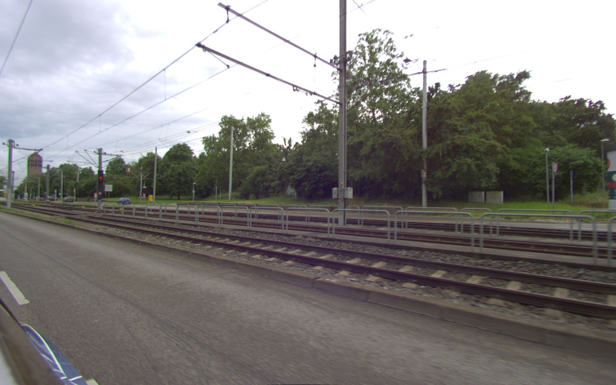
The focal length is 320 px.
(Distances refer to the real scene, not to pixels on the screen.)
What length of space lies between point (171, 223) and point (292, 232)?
8.67 metres

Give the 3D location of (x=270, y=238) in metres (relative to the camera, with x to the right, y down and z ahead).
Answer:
(-1.06, 1.49, 10.48)

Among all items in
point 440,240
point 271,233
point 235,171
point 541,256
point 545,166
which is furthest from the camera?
point 235,171

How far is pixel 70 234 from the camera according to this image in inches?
450

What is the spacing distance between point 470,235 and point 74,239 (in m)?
12.6

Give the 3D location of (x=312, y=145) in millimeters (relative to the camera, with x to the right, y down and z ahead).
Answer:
(1266, -6607, 46921)

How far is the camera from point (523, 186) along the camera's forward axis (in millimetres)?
34222

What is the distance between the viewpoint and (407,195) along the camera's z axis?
27.4 m

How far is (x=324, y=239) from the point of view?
10.1 metres

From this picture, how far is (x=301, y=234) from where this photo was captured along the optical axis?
10840mm

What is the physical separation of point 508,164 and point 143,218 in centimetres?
3025

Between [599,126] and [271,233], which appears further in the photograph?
[599,126]

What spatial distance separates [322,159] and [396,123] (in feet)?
27.4

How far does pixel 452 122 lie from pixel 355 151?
9184mm

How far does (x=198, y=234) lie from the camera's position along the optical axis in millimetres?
12835

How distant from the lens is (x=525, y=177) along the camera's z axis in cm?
2816

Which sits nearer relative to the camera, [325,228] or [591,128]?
[325,228]

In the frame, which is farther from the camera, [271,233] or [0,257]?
[271,233]

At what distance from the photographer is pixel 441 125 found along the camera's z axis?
964 inches

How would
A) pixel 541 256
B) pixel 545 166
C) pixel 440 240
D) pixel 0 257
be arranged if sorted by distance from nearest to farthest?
pixel 541 256 < pixel 0 257 < pixel 440 240 < pixel 545 166

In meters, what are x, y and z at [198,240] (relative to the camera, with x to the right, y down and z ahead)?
(-3.48, 1.57, 10.62)

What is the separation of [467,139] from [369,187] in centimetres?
987

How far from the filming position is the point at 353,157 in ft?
112
